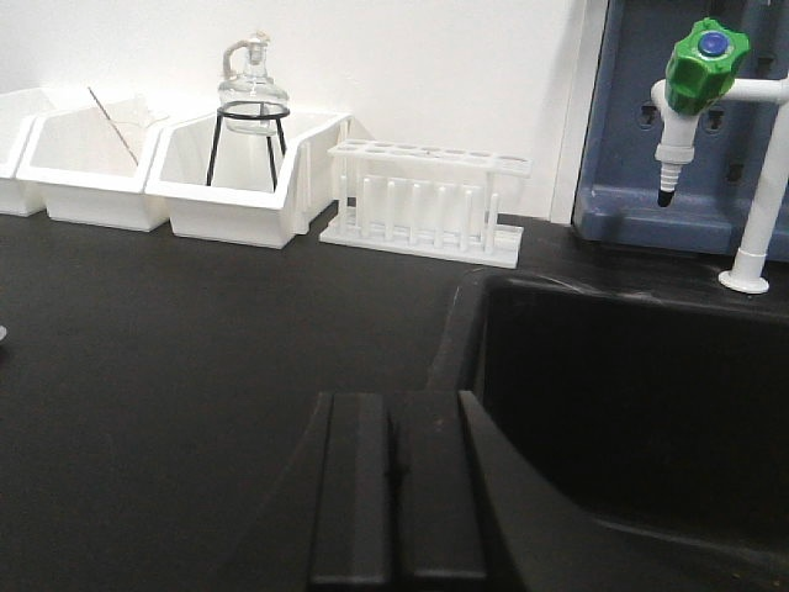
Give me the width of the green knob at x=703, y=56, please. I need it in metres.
0.049 metres

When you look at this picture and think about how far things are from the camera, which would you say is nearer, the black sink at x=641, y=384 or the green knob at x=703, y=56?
the green knob

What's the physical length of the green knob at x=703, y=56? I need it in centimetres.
7.3 centimetres

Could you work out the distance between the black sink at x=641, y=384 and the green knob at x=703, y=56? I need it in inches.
13.9 inches

